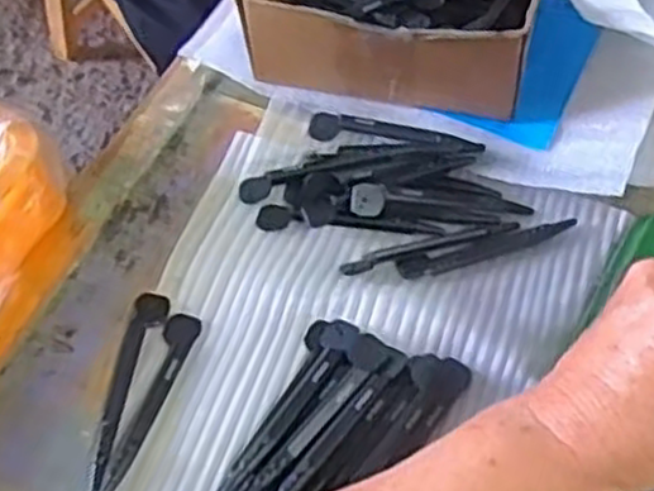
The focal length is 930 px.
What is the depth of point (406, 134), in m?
0.527
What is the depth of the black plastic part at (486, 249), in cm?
49.3
